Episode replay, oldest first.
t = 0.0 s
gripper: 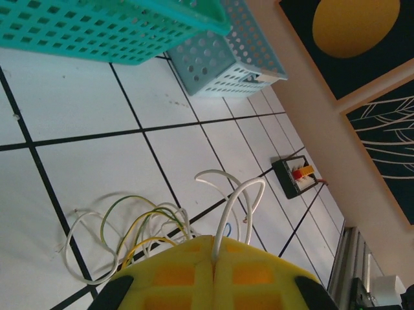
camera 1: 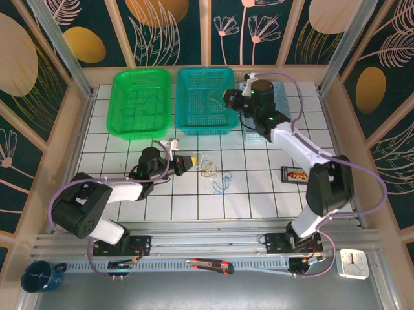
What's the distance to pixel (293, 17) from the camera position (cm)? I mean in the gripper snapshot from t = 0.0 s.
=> Pixel (293, 17) sits about 67 cm away.
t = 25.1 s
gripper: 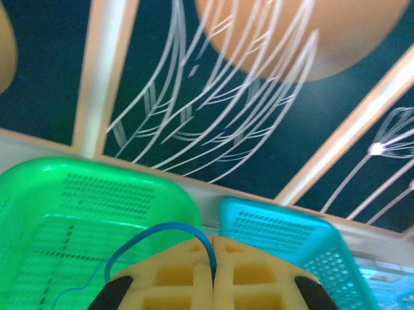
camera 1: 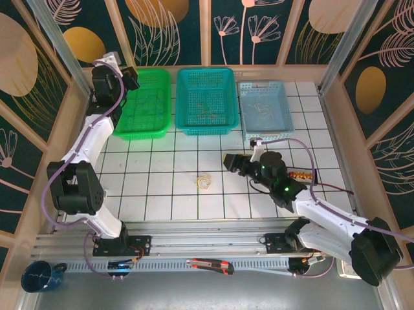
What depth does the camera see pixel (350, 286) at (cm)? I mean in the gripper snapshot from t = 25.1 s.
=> I'd estimate 43 cm.
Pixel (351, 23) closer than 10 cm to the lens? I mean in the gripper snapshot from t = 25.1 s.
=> No.
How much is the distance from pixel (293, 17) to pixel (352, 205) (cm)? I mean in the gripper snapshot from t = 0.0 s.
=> 52 cm or so.
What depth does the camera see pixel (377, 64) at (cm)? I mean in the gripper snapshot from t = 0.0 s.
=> Roughly 59 cm from the viewpoint.
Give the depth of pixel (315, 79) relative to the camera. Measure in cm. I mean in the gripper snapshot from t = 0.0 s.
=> Somewhere near 67 cm.
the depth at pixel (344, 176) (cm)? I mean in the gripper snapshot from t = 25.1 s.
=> Pixel (344, 176) sits about 44 cm away.
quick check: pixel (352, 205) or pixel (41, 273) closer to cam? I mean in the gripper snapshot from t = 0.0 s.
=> Pixel (41, 273) is in front.
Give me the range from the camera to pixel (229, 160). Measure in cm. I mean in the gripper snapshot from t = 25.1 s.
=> Its depth is about 40 cm.
